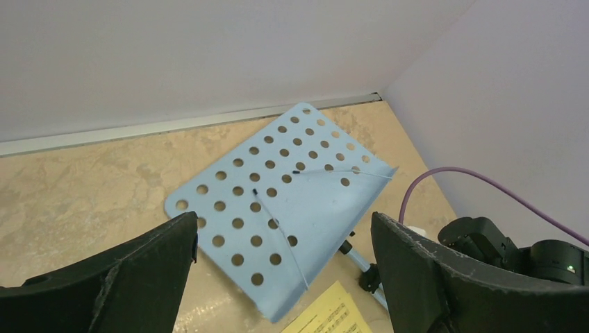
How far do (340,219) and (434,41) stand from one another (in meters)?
0.57

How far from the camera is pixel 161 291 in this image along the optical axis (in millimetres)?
107

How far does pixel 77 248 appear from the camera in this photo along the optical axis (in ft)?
1.34

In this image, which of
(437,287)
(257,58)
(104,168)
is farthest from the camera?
(257,58)

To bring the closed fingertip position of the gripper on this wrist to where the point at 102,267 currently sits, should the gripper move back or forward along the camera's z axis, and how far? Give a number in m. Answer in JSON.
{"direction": "back", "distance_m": 0.069}

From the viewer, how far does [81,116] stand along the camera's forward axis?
1.517ft

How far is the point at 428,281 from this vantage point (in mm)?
83

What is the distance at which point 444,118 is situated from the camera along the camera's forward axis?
0.82 meters

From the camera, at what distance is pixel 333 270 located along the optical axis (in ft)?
1.89

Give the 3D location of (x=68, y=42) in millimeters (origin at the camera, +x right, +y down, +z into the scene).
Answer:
(-277, -152, 354)

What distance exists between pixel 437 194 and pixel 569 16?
47.0 centimetres

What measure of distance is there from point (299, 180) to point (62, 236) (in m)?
0.38

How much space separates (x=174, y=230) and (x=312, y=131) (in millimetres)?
575

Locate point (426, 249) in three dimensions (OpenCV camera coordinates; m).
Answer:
(0.040, 0.026, 0.094)

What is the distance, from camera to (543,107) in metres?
0.65

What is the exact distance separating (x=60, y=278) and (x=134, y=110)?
50.6 centimetres

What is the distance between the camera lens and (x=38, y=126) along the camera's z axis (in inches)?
17.44

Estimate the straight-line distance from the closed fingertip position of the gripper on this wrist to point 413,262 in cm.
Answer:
7.0

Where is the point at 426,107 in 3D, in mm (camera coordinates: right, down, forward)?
(364, -178, 853)

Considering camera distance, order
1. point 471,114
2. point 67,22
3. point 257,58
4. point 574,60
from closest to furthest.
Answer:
point 67,22, point 257,58, point 574,60, point 471,114

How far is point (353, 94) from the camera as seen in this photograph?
86.3cm

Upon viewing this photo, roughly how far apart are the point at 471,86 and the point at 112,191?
82.0cm

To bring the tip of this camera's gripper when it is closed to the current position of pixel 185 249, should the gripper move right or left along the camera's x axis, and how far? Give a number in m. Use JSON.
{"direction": "left", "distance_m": 0.042}

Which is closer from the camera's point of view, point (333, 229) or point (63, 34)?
point (63, 34)

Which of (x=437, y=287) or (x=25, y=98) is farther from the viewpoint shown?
(x=25, y=98)

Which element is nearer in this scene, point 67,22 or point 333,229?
point 67,22

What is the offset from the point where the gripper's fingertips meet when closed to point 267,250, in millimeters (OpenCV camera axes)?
(-44, 110, 347)
